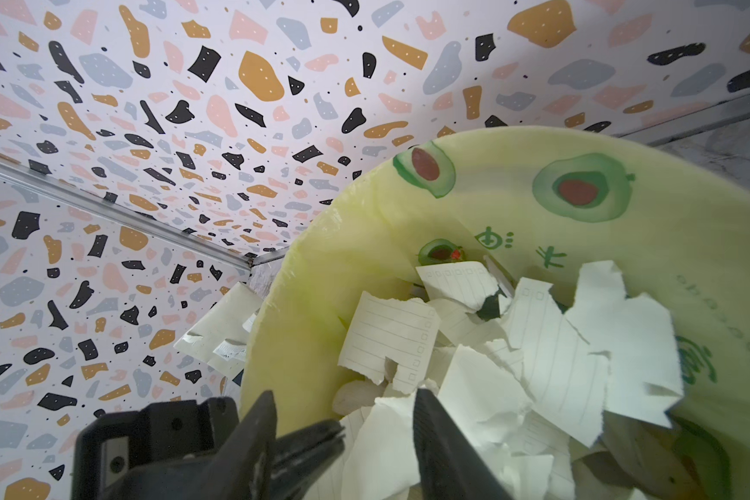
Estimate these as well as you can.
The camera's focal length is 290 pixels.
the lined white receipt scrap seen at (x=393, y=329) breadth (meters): 0.069
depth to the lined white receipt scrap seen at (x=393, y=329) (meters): 0.236
